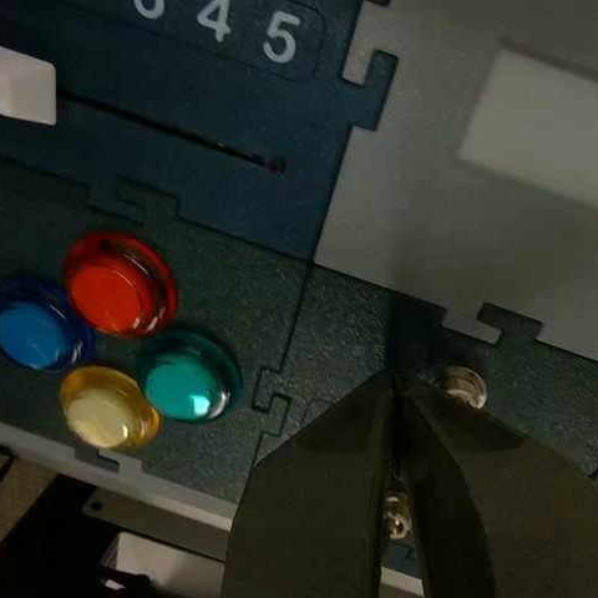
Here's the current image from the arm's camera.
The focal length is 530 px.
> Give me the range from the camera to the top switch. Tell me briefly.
About 0.113 metres from the camera.
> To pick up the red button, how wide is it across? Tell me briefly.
0.028 metres wide.
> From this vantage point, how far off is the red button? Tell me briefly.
Around 0.139 metres.
